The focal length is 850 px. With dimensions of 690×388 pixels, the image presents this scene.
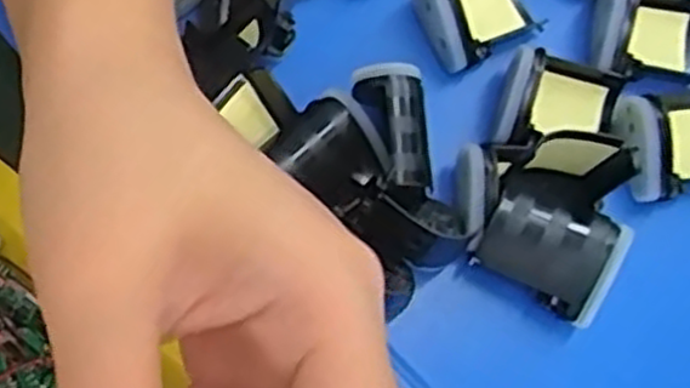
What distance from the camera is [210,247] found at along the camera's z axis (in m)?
0.15

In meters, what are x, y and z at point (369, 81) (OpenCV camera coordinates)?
(0.007, -0.037, 0.276)

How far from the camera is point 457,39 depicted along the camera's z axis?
0.30 meters

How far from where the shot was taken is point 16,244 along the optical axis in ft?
0.84

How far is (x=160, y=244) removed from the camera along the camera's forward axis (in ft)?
0.50

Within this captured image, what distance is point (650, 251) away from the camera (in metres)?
0.33

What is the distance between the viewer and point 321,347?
0.15m

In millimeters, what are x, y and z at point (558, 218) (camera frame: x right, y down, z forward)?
(67, 7, 286)

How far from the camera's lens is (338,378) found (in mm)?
145

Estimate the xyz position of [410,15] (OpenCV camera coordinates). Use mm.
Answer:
(24, -68, 321)

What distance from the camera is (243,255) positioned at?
15.2 centimetres

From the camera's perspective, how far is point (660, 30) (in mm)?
332
